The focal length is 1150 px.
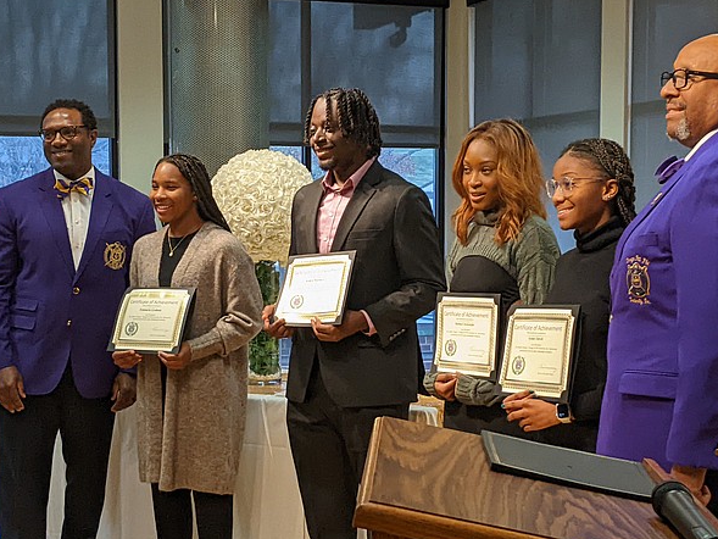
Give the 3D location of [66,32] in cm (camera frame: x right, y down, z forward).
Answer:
(-212, -172, 846)

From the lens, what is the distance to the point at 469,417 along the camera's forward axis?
288 cm

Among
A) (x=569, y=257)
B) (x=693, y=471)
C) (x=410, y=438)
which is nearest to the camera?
(x=410, y=438)

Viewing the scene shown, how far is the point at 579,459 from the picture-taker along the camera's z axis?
1.50 metres

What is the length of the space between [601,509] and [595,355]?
1379mm

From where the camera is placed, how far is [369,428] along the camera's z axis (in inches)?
121

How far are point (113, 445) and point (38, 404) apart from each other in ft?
1.28

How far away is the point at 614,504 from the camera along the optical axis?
1314 mm

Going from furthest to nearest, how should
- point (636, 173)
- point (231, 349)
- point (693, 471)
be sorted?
point (636, 173) → point (231, 349) → point (693, 471)

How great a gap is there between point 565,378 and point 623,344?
1.71ft

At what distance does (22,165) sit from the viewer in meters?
8.54

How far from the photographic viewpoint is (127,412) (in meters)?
3.94

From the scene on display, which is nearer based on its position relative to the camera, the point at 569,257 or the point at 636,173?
the point at 569,257

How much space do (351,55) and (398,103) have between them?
513 millimetres

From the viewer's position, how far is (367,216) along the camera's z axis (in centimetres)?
312

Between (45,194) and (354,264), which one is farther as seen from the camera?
(45,194)

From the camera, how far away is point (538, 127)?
26.6 feet

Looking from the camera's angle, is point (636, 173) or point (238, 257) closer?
point (238, 257)

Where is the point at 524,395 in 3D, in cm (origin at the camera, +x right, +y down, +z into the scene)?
(38, 29, 266)

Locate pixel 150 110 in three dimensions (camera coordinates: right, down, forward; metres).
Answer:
(-1.52, -1.16, 8.49)

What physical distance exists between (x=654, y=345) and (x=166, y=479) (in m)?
1.91

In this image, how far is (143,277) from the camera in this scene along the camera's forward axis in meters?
3.63

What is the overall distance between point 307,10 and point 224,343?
578cm
